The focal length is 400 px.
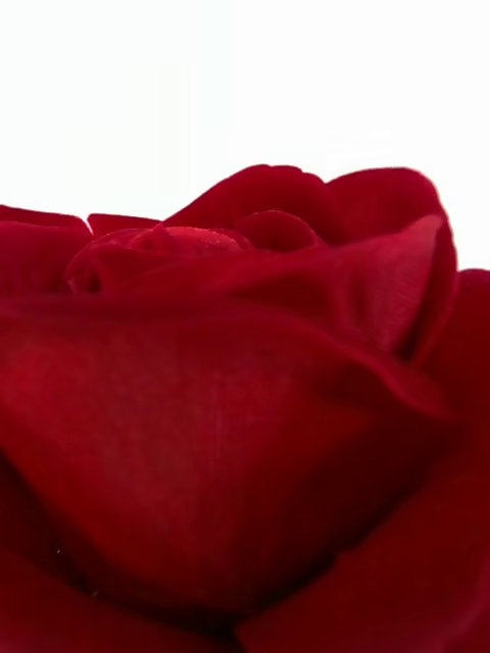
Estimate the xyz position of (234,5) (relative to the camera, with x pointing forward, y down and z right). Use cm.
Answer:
(18.7, -15.2, -0.3)

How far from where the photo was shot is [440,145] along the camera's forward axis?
0.211m

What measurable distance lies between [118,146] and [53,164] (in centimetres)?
3.2

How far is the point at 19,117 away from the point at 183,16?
0.089 m

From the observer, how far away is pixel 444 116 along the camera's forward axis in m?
0.209

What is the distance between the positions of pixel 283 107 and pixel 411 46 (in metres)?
0.074

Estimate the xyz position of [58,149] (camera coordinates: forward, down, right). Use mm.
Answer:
(188, -85, -86)

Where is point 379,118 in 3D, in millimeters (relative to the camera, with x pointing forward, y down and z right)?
(205, -108, 72)

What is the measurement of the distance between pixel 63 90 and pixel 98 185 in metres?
0.044

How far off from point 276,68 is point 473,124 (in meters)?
0.109

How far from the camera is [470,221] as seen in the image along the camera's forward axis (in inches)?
8.51

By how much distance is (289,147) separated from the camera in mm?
201

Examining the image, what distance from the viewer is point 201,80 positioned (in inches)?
7.51

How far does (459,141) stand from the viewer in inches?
8.32

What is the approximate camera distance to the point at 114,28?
0.182m

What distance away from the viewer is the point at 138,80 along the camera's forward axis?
187 mm

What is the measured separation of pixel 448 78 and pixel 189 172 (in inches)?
5.68

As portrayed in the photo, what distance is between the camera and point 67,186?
0.630 feet
